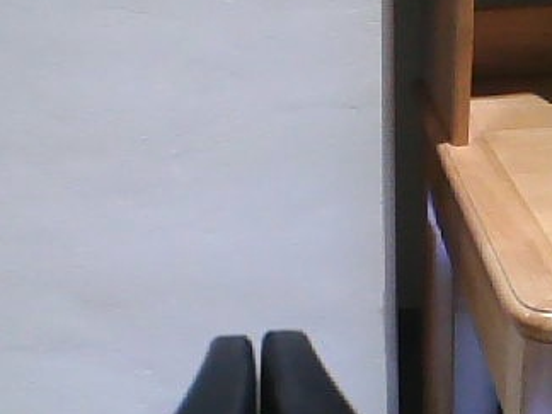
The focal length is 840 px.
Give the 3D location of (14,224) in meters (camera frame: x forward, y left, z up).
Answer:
(0.844, 0.262, -0.017)

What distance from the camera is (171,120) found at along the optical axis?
2.608 ft

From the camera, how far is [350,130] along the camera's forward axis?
79.2 centimetres

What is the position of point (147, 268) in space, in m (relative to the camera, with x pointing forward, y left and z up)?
(0.860, 0.131, -0.063)

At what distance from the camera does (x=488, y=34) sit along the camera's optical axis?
3.178 ft

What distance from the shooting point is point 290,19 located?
0.752m

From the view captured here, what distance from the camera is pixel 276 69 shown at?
2.532 feet

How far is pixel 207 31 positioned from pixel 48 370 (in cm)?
41.3

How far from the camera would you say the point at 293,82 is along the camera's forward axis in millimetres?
776

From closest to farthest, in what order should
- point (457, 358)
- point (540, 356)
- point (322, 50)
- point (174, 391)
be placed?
point (540, 356), point (322, 50), point (174, 391), point (457, 358)

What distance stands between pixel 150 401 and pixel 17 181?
283 mm

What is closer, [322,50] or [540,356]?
[540,356]

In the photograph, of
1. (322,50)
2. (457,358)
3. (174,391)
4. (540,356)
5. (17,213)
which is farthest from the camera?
(457,358)

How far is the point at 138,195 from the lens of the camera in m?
0.828

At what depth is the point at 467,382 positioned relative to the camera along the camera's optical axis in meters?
1.155

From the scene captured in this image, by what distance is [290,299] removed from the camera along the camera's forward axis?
2.853 feet

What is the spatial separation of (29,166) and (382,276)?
0.364 m

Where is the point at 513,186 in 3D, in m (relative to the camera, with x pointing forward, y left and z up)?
(0.706, -0.196, 0.017)

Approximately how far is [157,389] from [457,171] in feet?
1.333

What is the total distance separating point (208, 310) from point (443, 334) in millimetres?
347

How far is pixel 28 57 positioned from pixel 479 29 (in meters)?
0.504

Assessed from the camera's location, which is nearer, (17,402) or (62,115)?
(62,115)

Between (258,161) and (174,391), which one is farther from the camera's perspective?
(174,391)
